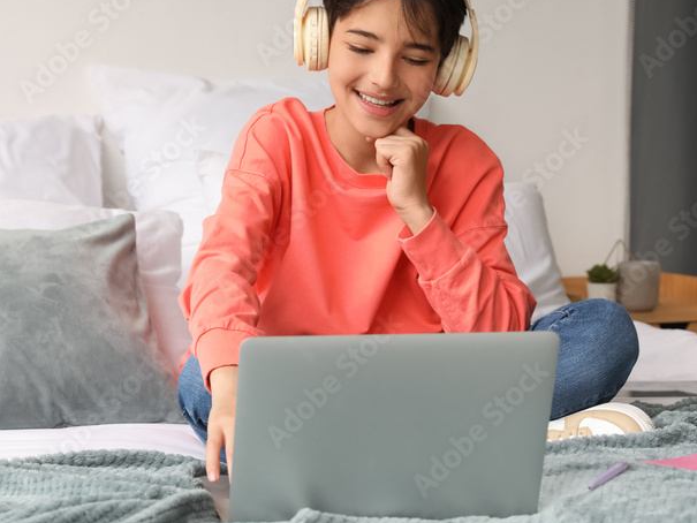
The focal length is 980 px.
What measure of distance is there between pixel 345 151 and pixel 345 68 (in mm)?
153

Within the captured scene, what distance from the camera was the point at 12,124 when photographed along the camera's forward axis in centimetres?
205

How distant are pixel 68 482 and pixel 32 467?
77mm

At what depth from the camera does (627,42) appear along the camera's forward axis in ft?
8.35

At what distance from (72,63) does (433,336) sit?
5.37 feet

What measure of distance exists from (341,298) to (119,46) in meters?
1.15

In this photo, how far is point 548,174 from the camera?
8.32ft

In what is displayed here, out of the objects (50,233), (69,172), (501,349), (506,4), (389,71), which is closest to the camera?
(501,349)

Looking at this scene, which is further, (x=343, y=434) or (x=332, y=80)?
(x=332, y=80)

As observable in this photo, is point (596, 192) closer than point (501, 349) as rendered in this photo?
No

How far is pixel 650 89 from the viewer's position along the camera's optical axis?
2547mm

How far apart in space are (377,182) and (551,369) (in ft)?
1.98

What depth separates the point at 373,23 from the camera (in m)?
1.22

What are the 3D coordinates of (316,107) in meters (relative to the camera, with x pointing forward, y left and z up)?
(2.12, 0.07, 0.33)

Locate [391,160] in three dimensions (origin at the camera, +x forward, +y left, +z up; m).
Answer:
(1.25, -0.05, 0.13)

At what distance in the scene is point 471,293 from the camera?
126 cm

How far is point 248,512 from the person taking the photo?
86 cm

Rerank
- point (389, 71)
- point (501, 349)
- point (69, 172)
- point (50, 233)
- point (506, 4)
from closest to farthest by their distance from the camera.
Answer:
point (501, 349), point (389, 71), point (50, 233), point (69, 172), point (506, 4)

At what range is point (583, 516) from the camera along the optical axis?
84 centimetres

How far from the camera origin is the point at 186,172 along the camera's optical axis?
203 centimetres

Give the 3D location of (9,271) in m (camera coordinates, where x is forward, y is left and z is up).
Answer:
(1.45, 0.49, -0.01)

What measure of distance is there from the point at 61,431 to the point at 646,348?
3.56 feet

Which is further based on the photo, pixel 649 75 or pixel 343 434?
pixel 649 75
